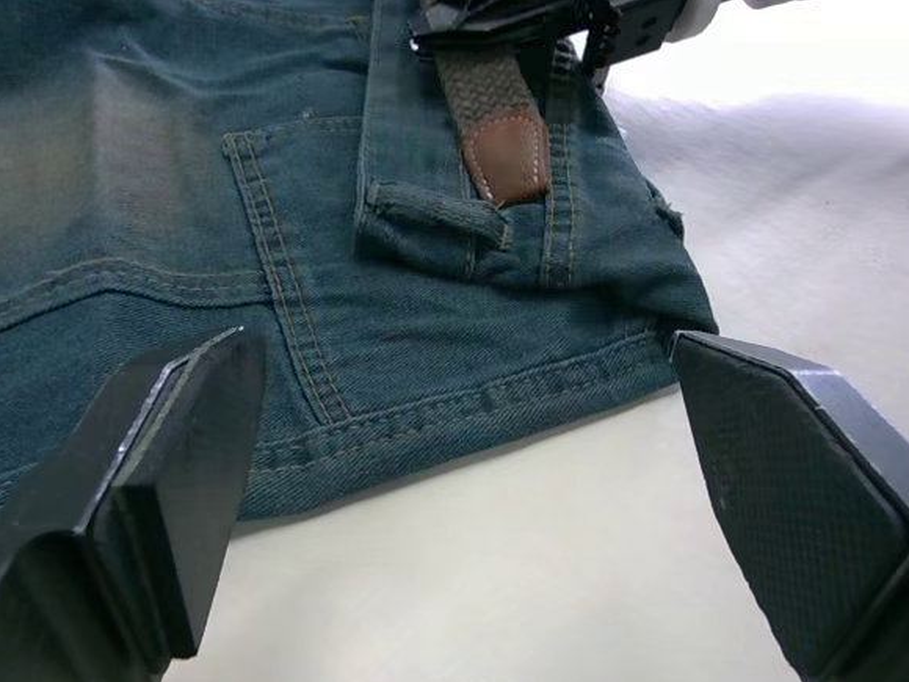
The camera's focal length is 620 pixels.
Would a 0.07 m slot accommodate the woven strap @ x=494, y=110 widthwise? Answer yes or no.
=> yes
